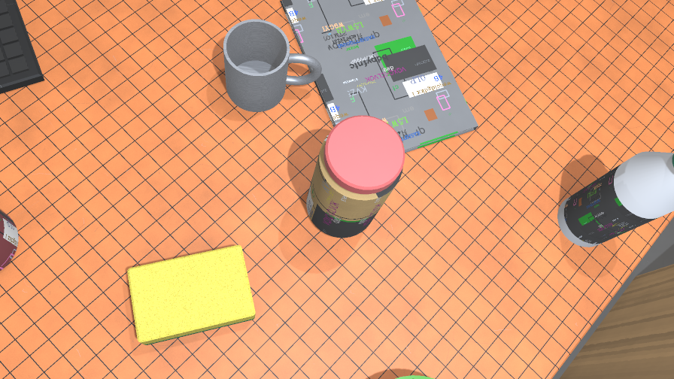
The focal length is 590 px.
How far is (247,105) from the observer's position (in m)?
0.647

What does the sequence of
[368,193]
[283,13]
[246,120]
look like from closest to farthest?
[368,193]
[246,120]
[283,13]

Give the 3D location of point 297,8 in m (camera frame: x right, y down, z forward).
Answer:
(-0.047, -0.215, 0.701)

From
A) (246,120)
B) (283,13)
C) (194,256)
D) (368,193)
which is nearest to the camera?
(368,193)

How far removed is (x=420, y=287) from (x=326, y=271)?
0.332 feet

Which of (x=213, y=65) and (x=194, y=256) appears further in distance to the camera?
(x=213, y=65)

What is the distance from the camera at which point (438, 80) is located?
2.276ft

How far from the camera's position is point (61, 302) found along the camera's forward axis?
565 millimetres

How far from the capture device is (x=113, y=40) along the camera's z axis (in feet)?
2.182

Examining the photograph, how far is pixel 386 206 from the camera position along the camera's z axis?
0.644 m

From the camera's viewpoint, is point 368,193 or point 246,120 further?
point 246,120

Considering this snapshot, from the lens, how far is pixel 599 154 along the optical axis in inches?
27.69

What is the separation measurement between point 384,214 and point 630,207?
9.45 inches

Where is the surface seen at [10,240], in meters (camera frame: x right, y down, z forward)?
(-0.306, 0.048, 0.553)

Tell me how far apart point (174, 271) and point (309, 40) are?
30.8 cm

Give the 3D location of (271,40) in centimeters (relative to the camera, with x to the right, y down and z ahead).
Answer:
(-7.1, -16.0, 63.3)

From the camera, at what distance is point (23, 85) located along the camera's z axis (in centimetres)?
62.8

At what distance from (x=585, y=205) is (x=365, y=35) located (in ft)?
1.027

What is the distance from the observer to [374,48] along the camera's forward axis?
69.7 centimetres

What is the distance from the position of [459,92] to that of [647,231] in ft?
0.876

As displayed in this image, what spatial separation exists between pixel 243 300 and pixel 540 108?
0.421 m

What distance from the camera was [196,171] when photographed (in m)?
0.627

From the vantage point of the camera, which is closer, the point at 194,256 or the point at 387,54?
the point at 194,256
